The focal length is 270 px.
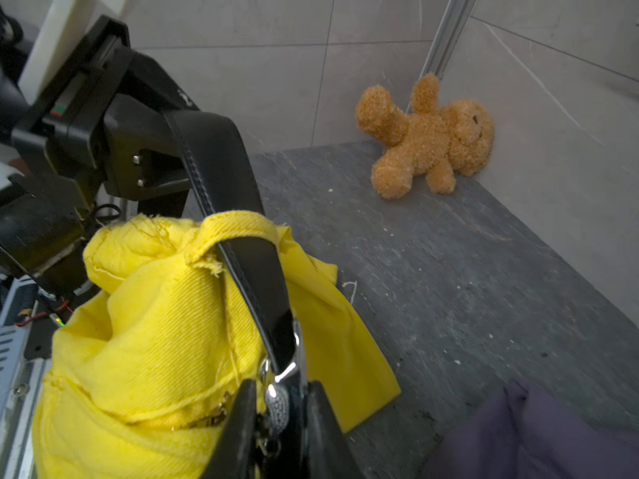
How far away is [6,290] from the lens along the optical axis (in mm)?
304

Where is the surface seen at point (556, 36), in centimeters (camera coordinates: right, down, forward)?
(38.2, -30.9, 49.8)

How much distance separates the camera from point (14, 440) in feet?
0.753

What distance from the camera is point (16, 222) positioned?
0.230 meters

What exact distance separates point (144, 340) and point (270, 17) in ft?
1.936

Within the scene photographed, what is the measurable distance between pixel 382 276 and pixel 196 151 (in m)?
0.376

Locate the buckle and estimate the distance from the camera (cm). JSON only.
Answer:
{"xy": [279, 376], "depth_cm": 7.9}

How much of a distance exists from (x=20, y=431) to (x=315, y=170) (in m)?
0.558

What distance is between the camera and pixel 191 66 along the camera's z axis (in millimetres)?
494

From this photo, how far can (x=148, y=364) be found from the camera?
0.082 meters

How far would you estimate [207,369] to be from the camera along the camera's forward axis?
0.088 meters

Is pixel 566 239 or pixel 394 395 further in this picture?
pixel 566 239

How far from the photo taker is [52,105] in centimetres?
11.1

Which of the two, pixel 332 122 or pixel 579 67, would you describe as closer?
pixel 579 67

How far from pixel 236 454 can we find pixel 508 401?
36.5cm

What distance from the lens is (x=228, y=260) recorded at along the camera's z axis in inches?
3.27

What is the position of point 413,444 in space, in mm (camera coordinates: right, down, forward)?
(97, 203, 301)

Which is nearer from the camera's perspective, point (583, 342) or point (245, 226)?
point (245, 226)
